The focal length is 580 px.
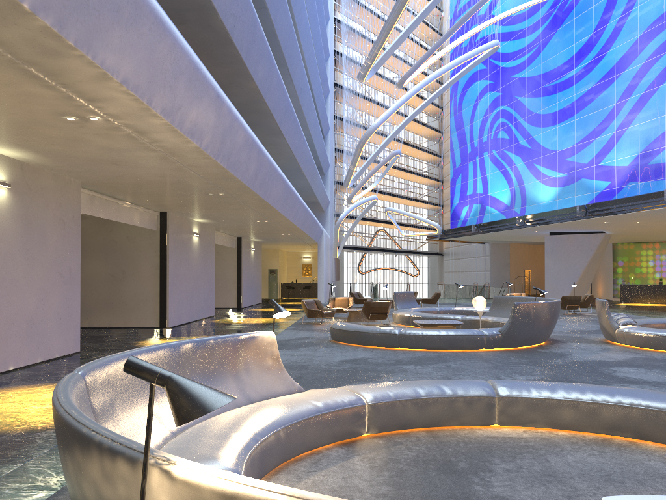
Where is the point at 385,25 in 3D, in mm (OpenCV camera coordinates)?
(1593, -7417, 17539)

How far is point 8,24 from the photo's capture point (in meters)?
4.43

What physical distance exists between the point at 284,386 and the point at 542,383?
2.64 m

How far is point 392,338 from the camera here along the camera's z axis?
39.1ft

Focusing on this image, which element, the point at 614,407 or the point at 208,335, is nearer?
the point at 614,407

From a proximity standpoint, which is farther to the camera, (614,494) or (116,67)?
(116,67)

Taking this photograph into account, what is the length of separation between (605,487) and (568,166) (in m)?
28.0

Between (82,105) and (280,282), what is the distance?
114ft

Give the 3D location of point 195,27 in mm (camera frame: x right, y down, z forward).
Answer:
(-2875, -5068, 12048)

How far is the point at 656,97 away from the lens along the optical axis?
2389cm

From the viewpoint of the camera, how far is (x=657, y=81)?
23827 millimetres

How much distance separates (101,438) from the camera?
1.91m

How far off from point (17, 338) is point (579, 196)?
26252mm

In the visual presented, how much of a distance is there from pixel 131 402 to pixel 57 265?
791cm

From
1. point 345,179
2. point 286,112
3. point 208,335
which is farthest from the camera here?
point 345,179

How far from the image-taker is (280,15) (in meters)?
16.3

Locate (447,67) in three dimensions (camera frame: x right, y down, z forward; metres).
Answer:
(5.15, -9.07, 25.87)

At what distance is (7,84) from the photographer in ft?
19.0

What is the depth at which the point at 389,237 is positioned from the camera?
52.3 m

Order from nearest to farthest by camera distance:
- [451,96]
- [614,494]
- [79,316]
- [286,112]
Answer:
[614,494], [79,316], [286,112], [451,96]

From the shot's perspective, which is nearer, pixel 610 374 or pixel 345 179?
pixel 610 374

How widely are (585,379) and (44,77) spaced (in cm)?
795

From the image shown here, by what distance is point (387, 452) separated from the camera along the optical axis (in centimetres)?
496
